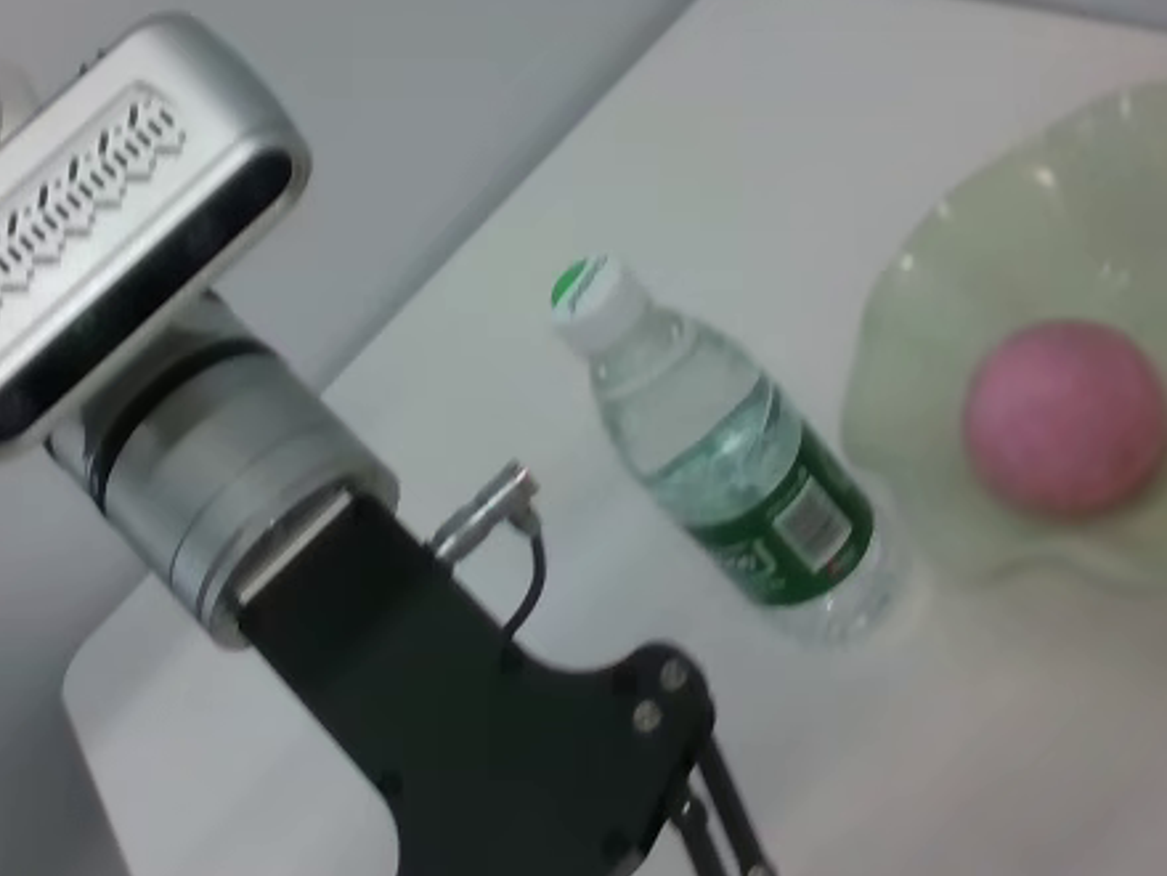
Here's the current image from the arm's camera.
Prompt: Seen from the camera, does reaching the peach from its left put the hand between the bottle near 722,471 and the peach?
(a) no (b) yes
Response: b

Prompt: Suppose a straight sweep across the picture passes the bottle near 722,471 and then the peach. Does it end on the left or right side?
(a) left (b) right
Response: b

